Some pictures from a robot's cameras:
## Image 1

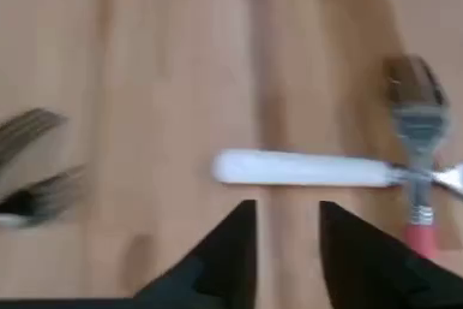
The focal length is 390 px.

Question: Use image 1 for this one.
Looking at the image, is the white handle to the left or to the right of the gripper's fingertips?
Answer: right

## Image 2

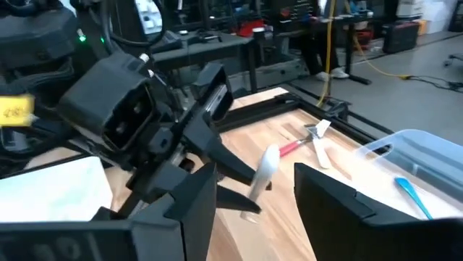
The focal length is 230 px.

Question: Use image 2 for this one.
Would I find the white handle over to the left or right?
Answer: right

